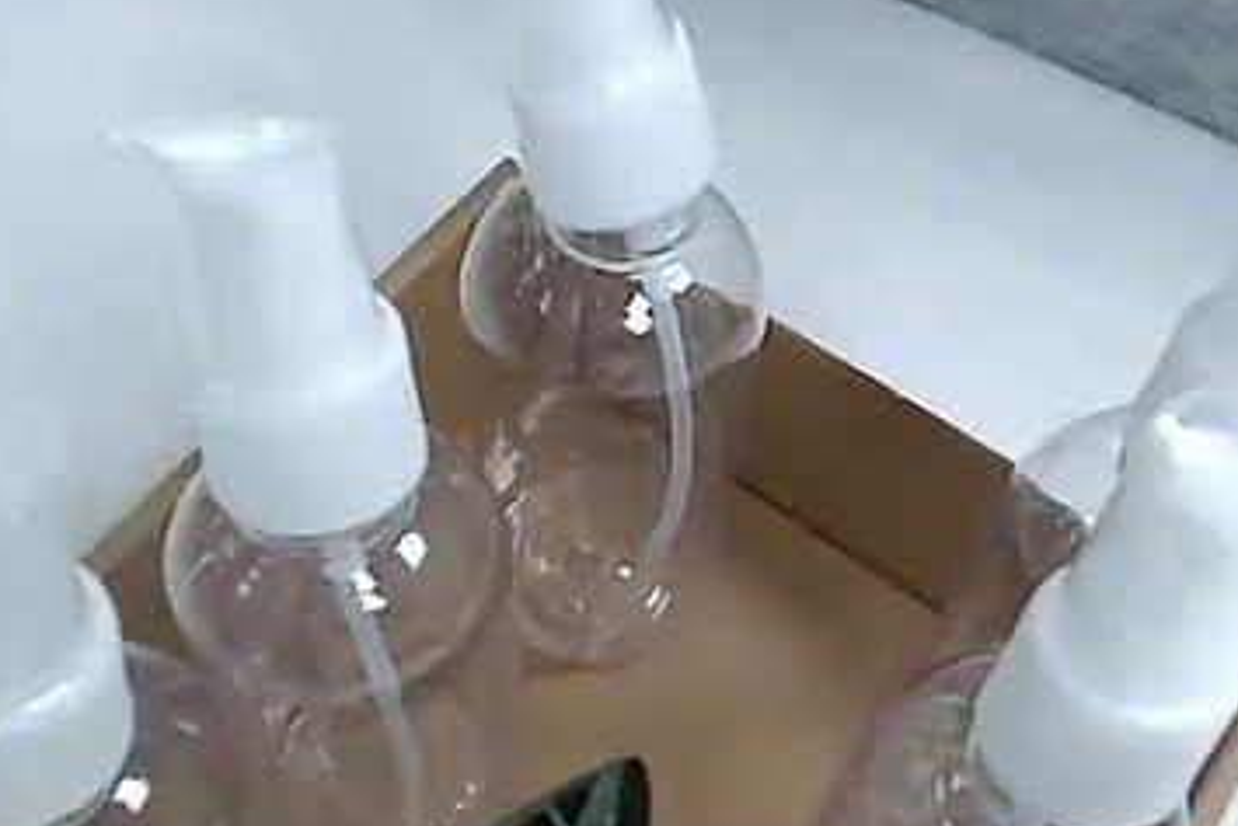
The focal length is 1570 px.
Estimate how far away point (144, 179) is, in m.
0.33
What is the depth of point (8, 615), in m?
0.13
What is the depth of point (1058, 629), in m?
0.15
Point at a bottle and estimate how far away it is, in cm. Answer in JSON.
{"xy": [615, 322], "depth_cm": 19.8}
